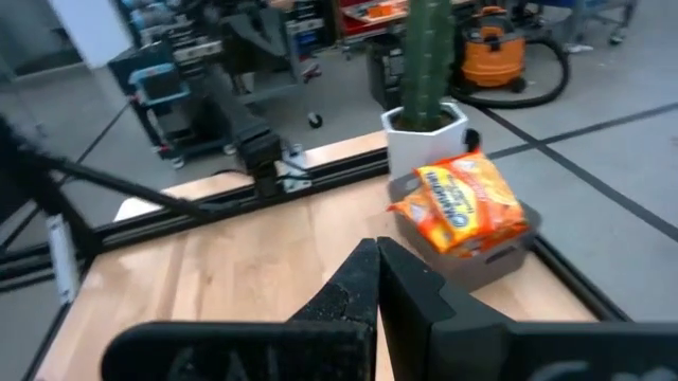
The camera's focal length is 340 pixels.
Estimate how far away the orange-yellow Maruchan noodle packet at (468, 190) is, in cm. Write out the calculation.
Physical size: about 13.9 cm
Endpoints: (451, 157), (495, 244)
Apparent size = sqrt((495 - 451)^2 + (244 - 157)^2) = 97 px
Depth = focal length * physical size / apparent size = 340 * 13.9 / 97 = 48.7 cm
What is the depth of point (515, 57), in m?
2.679
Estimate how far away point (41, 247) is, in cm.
68.4
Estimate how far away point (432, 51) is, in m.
0.503
